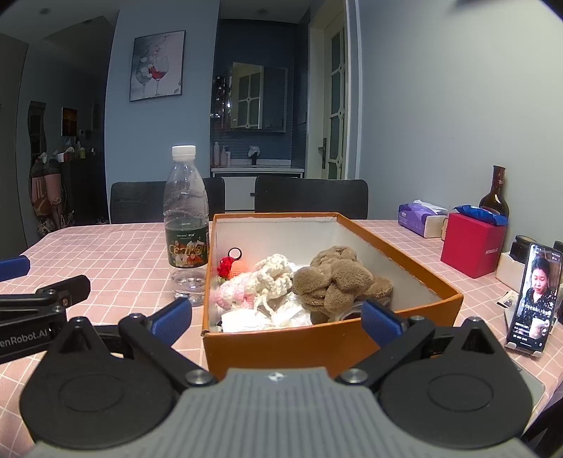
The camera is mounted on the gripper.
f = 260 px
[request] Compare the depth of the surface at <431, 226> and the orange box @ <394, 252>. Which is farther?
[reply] the surface at <431, 226>
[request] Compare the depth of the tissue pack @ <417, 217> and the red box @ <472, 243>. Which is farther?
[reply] the tissue pack
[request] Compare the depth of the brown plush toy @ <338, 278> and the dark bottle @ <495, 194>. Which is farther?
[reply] the dark bottle
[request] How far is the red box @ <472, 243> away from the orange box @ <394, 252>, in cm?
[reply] approximately 32.6 cm
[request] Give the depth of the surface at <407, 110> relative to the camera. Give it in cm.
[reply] approximately 85.6 cm
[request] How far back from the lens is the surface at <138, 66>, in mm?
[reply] approximately 1559 mm
